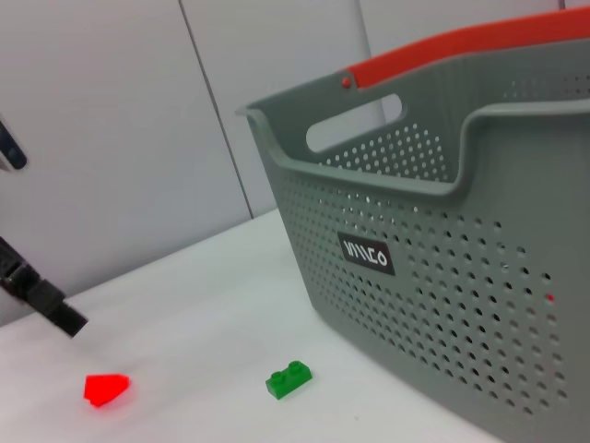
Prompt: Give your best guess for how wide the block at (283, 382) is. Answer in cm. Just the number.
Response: 1.7

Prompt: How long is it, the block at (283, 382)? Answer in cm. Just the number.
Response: 3.4

